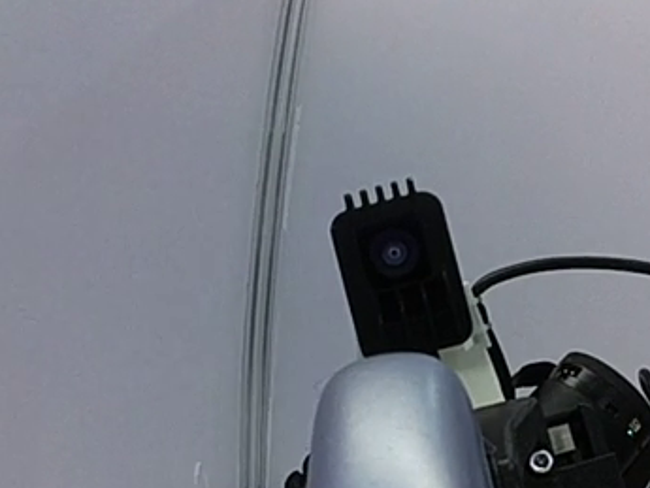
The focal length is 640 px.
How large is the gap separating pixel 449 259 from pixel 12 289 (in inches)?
23.17

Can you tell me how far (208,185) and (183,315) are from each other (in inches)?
7.12

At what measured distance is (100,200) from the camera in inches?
28.92

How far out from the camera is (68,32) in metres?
0.675

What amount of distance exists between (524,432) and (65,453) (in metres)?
0.682

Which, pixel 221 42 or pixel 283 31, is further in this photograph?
pixel 283 31

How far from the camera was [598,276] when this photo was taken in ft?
2.270

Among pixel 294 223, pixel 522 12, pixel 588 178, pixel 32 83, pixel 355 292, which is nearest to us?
pixel 355 292

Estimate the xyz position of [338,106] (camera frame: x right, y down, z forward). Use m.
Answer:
(0.016, -0.201, 0.919)

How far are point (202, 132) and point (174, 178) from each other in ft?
0.259

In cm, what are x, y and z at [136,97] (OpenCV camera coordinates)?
(-23.9, -18.3, 76.5)

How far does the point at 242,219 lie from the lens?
37.17 inches

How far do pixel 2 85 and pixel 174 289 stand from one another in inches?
13.84

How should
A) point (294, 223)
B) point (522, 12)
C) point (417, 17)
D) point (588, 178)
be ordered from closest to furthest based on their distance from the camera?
point (588, 178)
point (522, 12)
point (417, 17)
point (294, 223)

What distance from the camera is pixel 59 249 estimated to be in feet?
2.264

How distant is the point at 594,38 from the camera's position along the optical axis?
706mm

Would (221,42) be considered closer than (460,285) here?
No

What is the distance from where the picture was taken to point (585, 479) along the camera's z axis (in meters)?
0.155

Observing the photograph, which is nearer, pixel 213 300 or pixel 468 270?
pixel 468 270

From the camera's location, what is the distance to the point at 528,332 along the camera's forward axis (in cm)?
73.6

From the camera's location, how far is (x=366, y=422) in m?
0.087

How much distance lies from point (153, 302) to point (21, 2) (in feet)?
1.325

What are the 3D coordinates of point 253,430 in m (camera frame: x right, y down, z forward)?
(-0.116, 0.285, 0.955)
